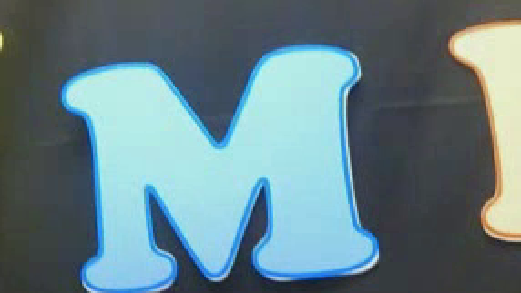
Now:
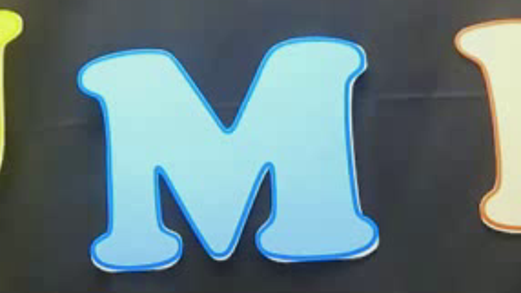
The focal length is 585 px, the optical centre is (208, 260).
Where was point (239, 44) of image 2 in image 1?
[228, 55]
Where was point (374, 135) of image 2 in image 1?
[370, 146]
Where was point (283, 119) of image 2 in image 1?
[276, 132]
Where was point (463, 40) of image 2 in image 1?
[458, 45]
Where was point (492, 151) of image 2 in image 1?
[491, 159]
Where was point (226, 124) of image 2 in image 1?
[218, 139]
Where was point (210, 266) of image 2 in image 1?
[206, 287]
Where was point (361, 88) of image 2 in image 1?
[355, 97]
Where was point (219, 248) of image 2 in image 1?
[214, 268]
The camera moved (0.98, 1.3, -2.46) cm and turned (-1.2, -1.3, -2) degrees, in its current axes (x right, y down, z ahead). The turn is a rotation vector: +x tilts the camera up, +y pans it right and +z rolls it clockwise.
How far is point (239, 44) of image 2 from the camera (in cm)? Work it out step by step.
Match in image 1: (228, 55)
Lens distortion: too large to triangulate
Depth ≈ 66.2 cm
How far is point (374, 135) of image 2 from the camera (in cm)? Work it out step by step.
Match in image 1: (370, 146)
Lens distortion: too large to triangulate
Depth ≈ 65.5 cm
